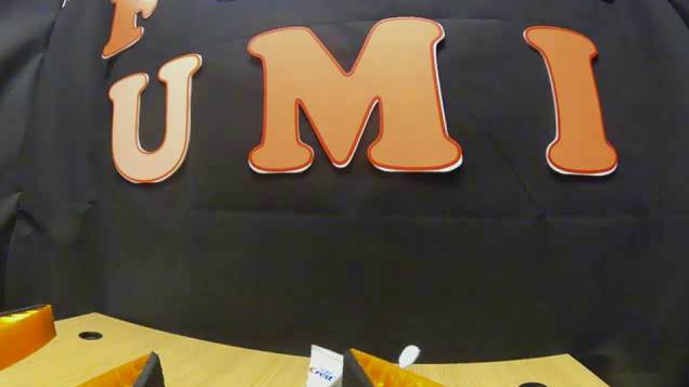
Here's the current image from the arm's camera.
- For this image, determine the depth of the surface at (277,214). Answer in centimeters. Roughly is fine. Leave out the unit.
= 59
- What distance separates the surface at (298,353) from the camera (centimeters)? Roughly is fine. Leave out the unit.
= 60
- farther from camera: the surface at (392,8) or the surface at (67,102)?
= surface at (67,102)
